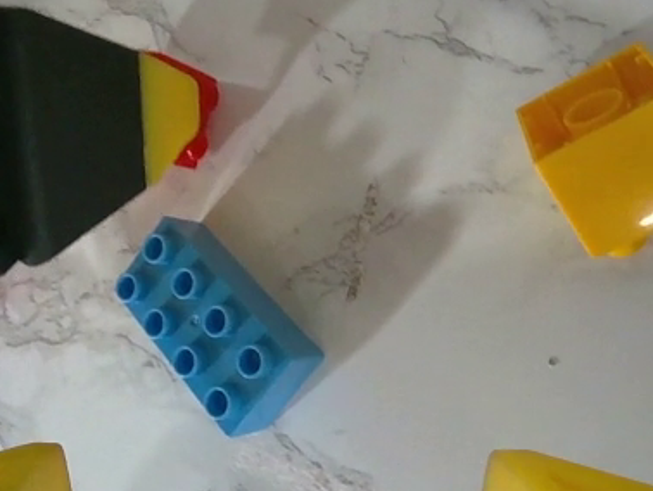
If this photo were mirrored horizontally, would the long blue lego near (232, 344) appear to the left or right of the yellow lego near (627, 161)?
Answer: right
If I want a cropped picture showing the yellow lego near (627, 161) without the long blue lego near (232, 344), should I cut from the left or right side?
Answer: left
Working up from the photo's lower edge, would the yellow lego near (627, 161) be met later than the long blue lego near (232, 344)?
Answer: yes
